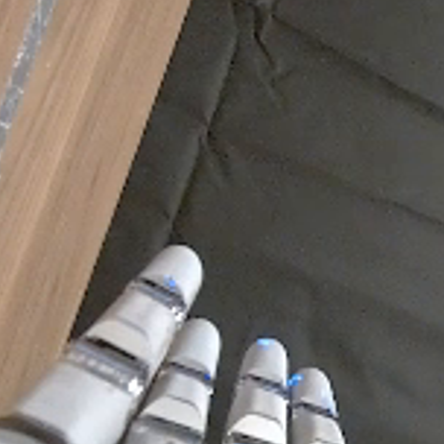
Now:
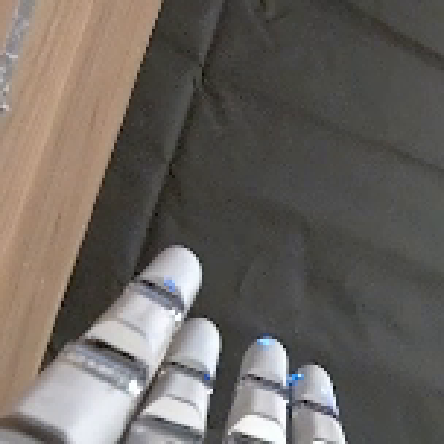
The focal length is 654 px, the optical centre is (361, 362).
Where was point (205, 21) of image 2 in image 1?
[212, 80]
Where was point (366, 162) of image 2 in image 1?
[373, 219]
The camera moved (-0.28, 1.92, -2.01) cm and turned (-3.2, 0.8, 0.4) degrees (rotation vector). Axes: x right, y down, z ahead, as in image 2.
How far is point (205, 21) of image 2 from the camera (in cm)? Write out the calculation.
Same point in image 1: (212, 80)
Lens distortion: small, but non-square pixels can throw off triangulation
Estimated depth ~ 57.7 cm
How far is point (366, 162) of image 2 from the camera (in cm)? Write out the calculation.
Same point in image 1: (373, 219)
Lens distortion: small, but non-square pixels can throw off triangulation
Estimated depth ~ 61.2 cm
